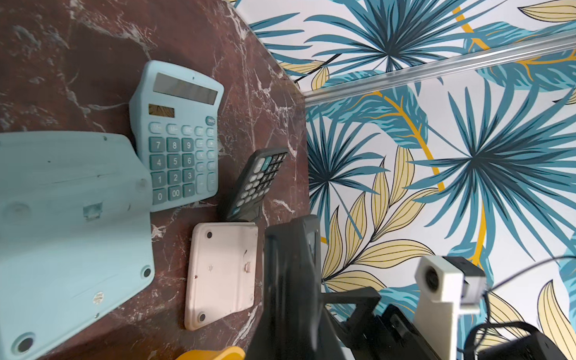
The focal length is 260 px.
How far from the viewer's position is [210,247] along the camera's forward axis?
13.30 inches

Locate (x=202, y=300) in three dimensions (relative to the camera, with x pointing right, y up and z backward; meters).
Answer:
(-0.105, -0.139, -0.328)

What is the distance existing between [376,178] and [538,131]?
408 millimetres

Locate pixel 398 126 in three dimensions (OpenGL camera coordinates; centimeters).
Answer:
(33.9, 15.3, -78.3)

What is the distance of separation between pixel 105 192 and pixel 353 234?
70.1cm

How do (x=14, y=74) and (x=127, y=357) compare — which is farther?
(x=127, y=357)

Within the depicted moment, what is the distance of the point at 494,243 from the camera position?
25.80 inches

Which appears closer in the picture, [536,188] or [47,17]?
[47,17]

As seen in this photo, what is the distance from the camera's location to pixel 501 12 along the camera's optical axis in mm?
566

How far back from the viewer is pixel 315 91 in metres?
0.875

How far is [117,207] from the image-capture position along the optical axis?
0.721 ft

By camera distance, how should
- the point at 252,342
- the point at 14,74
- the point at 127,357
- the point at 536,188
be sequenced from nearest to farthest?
1. the point at 252,342
2. the point at 14,74
3. the point at 127,357
4. the point at 536,188

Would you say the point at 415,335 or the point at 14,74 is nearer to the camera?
the point at 14,74

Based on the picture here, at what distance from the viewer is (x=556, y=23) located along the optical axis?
23.63 inches

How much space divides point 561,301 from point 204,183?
0.820m

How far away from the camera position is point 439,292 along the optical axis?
0.740 ft

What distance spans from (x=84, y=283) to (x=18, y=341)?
0.043 meters

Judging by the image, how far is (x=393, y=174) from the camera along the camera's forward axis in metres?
0.772

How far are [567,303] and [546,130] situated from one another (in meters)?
0.384

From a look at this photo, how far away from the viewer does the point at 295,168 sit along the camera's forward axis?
715mm

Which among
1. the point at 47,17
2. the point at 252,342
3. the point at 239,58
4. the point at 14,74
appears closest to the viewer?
the point at 252,342

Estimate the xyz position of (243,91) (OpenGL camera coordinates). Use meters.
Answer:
(-0.083, 0.156, -0.485)

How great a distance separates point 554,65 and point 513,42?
0.369ft
